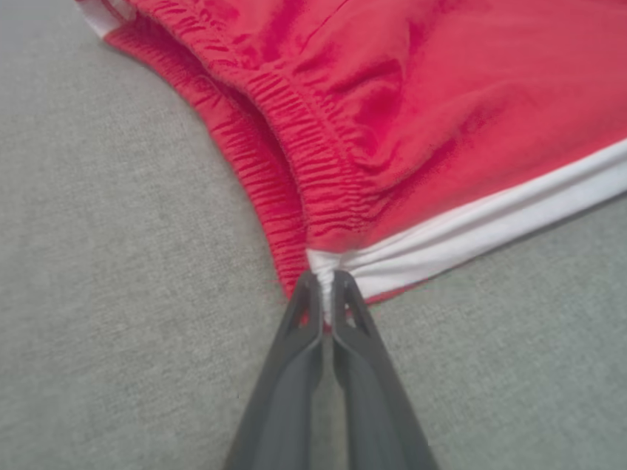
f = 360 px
the garment at column 421, row 98 z distance from camera: 5.5 inches
the point at column 21, row 443 z distance from camera: 3.7 inches
the point at column 248, row 125 z distance from camera: 5.4 inches
the point at column 590, row 125 z distance from camera: 5.2 inches
the point at column 299, row 219 z distance from camera: 4.7 inches
the point at column 253, row 250 z distance from camera: 4.8 inches
the point at column 299, row 219–the garment at column 421, row 98 distance: 2.7 inches
